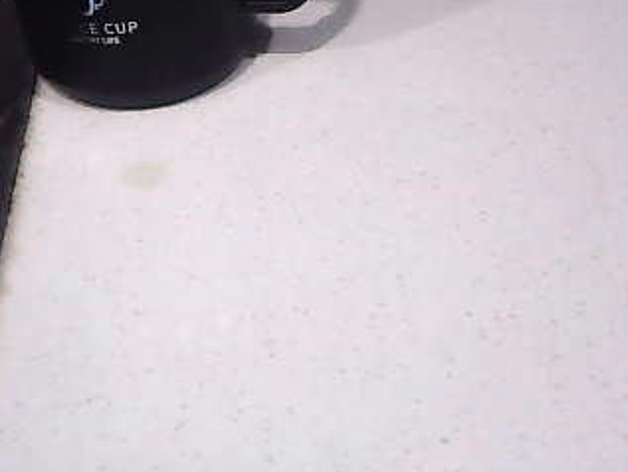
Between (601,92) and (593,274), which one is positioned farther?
(601,92)

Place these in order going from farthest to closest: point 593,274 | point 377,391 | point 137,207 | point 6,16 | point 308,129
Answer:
point 6,16, point 308,129, point 137,207, point 593,274, point 377,391

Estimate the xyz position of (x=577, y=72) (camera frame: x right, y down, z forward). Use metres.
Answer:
(0.086, -0.054, 0.309)

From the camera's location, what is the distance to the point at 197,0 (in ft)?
0.906

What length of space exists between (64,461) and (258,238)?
0.275ft

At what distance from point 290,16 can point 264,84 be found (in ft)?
0.158

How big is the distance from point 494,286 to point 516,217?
0.093 feet

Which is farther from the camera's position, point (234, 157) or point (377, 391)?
point (234, 157)

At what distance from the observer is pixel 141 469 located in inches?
7.71

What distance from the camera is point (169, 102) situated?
0.986 feet

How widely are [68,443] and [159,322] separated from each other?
0.040 meters

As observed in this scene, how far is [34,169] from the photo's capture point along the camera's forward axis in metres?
0.277

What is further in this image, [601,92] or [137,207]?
[601,92]

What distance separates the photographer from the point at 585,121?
0.947 feet

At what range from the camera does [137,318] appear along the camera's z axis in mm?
229

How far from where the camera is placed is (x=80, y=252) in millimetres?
248

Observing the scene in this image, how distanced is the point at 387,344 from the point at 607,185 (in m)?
0.087

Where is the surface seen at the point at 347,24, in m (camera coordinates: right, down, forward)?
(0.012, -0.079, 0.339)

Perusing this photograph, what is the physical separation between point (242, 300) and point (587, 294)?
8.6 centimetres

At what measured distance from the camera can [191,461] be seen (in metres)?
0.197

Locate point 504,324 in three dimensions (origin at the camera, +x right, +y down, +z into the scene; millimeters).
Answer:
(46, 21, 227)

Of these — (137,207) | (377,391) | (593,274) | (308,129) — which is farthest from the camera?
(308,129)

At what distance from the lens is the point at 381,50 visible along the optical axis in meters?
0.324
